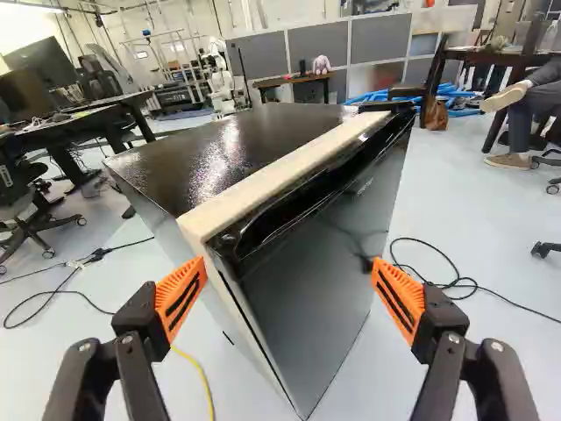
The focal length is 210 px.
1. Find which of point <379, 347> and point <171, 89> lies farther from the camera.
point <171, 89>
2. Quick one: depth of point <482, 90>?
about 3.192 meters
3. Estimate how far from the lens point <313, 251> is.
about 0.285 meters
4. Measure the straight-line distance from point <106, 288> to point <313, 251>.
about 1.440 meters
5. Pick the nearer of point <106, 288> and point <350, 91>.
point <106, 288>
